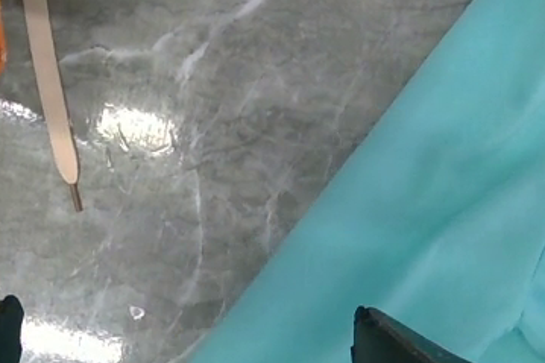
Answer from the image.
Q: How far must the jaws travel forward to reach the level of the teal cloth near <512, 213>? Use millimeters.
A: The gripper's remaining advance to be level with the teal cloth near <512, 213> is 107 millimeters.
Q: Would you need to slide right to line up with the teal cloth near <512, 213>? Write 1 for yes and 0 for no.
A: 1
